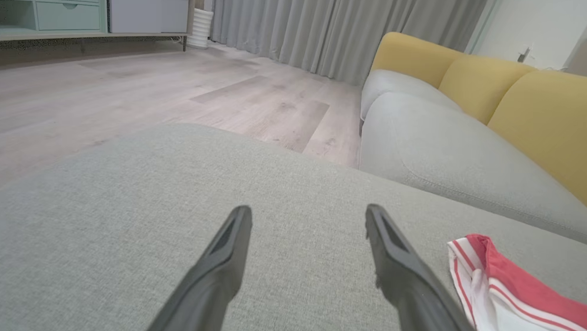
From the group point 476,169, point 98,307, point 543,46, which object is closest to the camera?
point 98,307

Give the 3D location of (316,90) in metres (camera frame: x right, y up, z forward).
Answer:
(0.215, 0.700, 2.755)

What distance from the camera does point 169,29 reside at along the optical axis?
250.5cm

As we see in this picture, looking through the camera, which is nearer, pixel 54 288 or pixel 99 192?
pixel 54 288

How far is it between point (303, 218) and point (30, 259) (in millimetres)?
218

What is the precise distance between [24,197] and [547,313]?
1.495ft

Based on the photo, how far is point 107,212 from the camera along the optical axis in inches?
9.90

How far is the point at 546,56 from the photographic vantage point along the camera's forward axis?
167.8 cm

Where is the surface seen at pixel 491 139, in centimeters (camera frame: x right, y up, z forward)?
(70.7, 9.3, 99.2)

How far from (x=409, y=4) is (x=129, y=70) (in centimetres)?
290.9

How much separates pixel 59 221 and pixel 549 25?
2544mm

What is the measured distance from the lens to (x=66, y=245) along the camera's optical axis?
0.213 m

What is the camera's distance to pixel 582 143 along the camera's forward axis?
0.831 metres

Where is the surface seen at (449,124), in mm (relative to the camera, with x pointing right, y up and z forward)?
(564, 149, 1026)

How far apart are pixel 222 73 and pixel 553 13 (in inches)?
92.27

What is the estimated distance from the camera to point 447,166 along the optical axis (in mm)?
644

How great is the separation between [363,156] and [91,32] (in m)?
1.834

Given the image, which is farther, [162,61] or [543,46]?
[162,61]

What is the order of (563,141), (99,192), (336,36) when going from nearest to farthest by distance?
(99,192)
(563,141)
(336,36)

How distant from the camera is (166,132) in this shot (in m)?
0.437

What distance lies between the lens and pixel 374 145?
947 millimetres

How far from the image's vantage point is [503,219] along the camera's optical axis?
0.415m

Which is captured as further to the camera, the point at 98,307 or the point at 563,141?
the point at 563,141
